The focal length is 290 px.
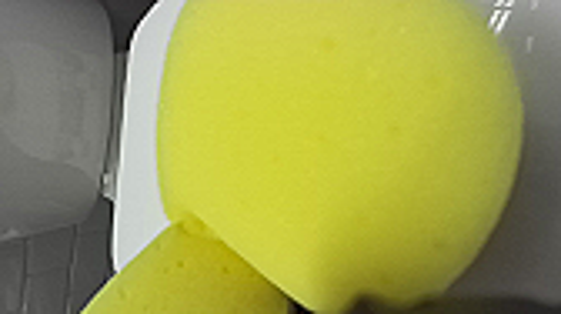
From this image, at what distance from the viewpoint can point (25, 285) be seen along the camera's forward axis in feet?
1.929

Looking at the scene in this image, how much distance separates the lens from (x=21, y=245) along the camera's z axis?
0.566 meters

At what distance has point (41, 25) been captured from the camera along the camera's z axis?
0.342m

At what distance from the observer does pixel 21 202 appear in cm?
37.4

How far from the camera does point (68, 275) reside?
2.115ft

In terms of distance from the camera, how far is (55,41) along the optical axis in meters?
0.353

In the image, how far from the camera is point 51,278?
0.621 metres

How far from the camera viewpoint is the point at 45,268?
606 millimetres
